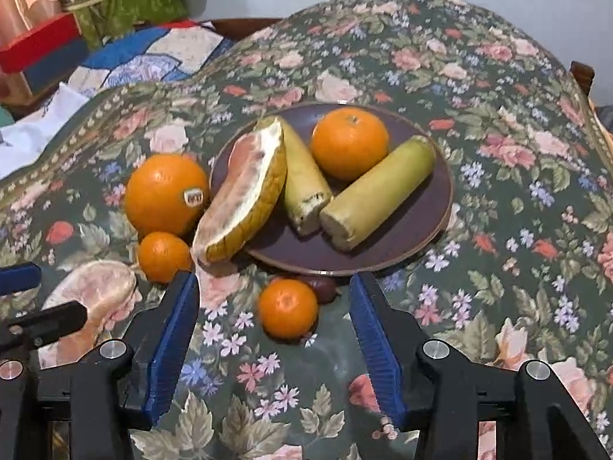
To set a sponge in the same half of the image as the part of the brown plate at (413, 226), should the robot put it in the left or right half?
Right.

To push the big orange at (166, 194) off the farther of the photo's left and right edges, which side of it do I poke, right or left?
Left.

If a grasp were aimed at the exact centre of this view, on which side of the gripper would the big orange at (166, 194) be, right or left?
Left.

